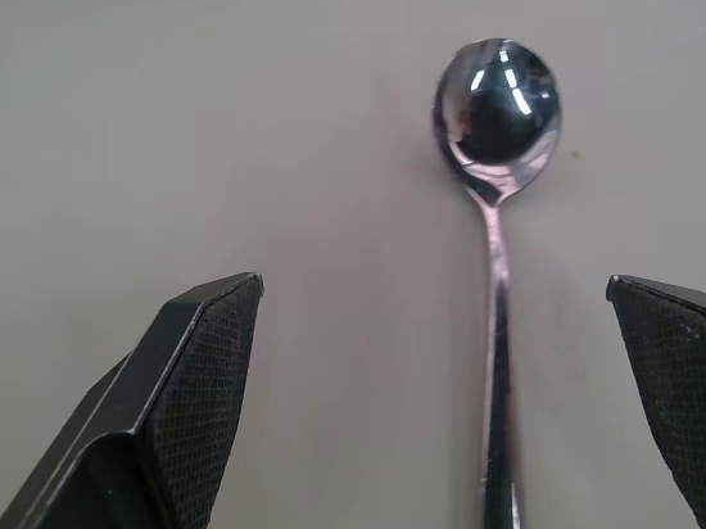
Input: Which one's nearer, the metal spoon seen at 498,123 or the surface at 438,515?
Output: surface at 438,515
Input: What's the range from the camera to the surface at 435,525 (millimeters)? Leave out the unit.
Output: 95
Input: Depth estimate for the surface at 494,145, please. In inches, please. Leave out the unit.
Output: 5.4
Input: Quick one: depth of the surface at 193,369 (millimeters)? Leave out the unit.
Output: 69
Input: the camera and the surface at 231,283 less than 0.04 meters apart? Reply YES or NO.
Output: NO
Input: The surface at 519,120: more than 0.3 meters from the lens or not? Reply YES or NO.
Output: NO
